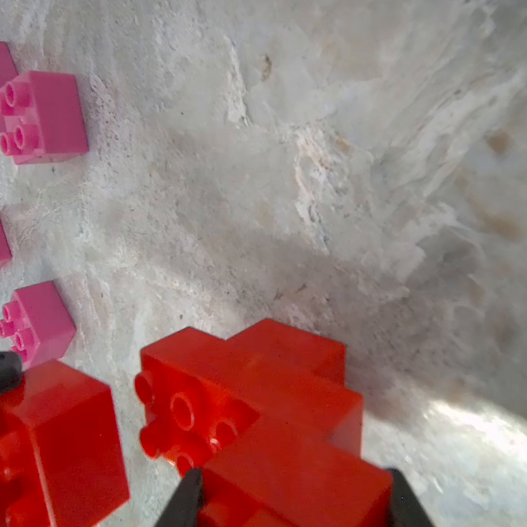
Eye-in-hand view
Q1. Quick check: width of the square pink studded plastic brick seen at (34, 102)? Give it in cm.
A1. About 3.4 cm.

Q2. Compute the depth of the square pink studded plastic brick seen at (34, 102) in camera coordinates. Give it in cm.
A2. About 17.7 cm.

